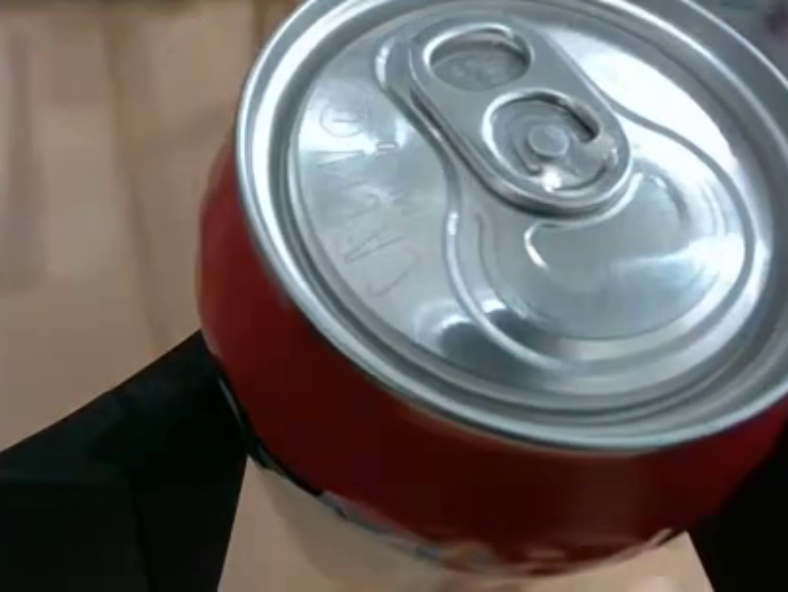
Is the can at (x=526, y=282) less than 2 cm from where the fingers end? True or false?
false

